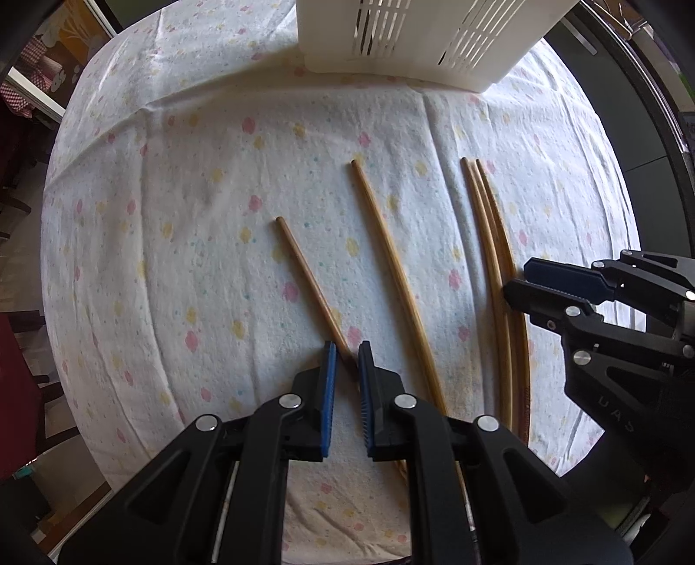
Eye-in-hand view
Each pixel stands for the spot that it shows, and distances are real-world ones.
The straight-line distance between the spot at [489, 78] and the spot at [351, 485] is 10.9 inches.
The image puts the spot at [351, 485] at a depth of 5.1 inches.
The spot at [227, 388] is at a depth of 4.9 inches.
From the lens, the spot at [489, 78] is about 4.7 inches away.
